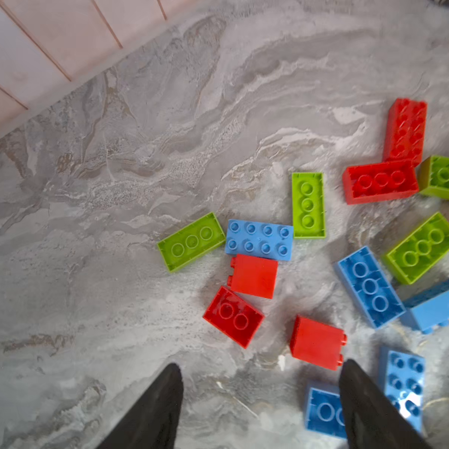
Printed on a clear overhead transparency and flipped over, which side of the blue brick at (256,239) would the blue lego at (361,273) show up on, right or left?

left

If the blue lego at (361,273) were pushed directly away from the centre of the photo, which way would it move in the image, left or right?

right

